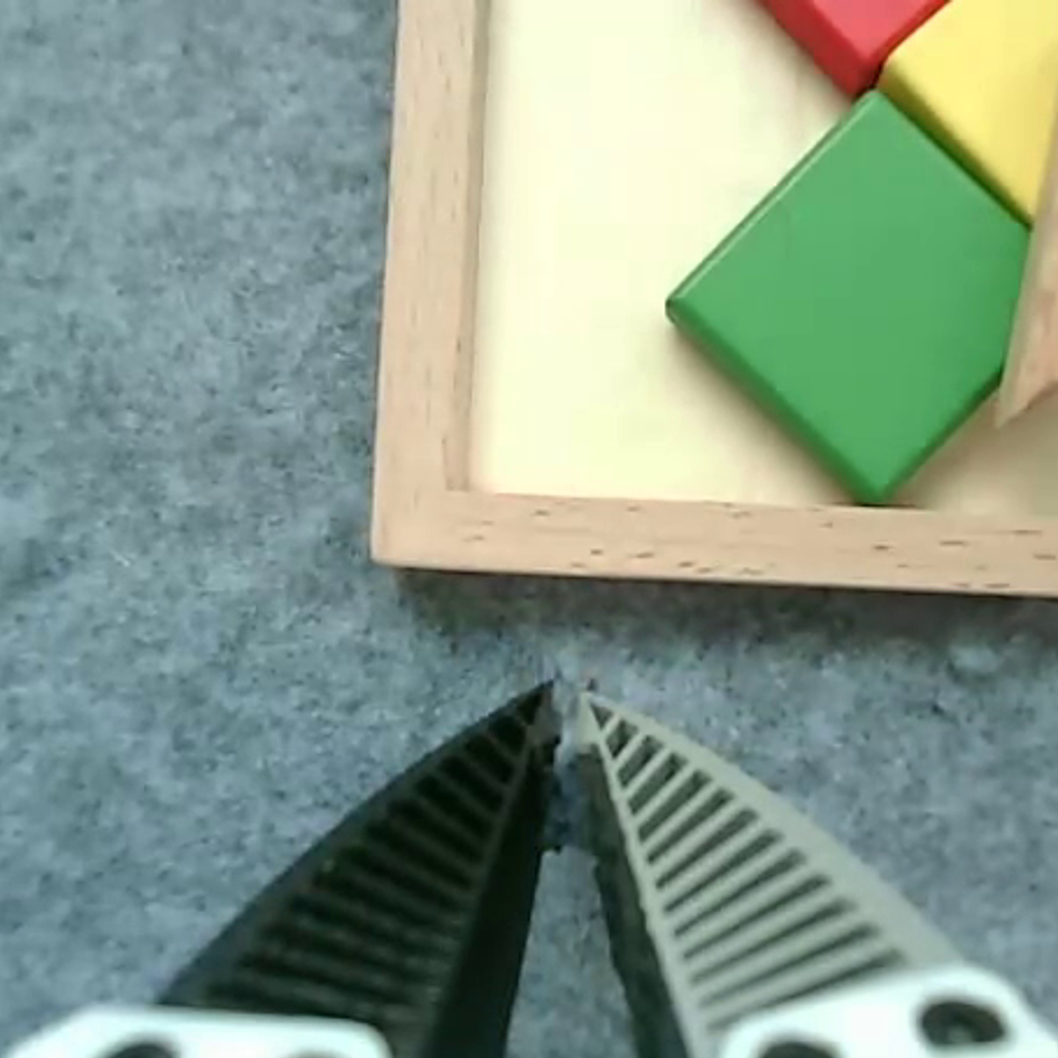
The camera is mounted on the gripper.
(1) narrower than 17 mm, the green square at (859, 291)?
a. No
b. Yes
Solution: a
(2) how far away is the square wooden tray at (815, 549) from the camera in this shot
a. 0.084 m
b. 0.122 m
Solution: b
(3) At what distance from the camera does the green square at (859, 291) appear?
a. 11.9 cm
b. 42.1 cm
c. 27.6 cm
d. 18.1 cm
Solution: a
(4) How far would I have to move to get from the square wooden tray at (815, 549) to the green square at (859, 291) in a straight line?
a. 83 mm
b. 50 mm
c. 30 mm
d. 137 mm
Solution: c
